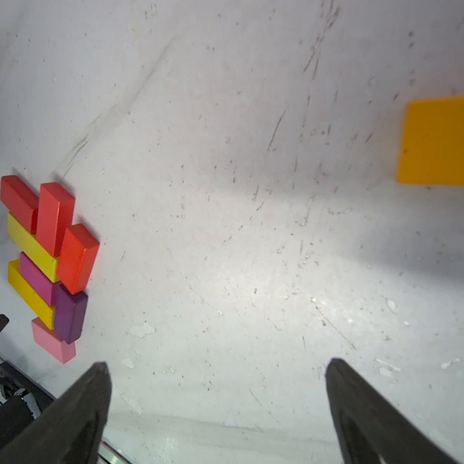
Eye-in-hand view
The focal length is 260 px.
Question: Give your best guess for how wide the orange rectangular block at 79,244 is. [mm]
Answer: Close to 32 millimeters.

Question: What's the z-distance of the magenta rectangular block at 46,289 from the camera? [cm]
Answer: Around 27.2 centimeters.

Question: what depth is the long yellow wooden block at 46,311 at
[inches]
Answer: Looks like 11.2 inches.

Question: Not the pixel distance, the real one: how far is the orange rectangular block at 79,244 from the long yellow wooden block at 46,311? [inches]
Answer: That's roughly 4.6 inches.

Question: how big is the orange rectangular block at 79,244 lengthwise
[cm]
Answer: Somewhere around 6.2 centimeters.

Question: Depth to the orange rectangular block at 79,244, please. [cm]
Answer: I'd estimate 22.5 centimeters.

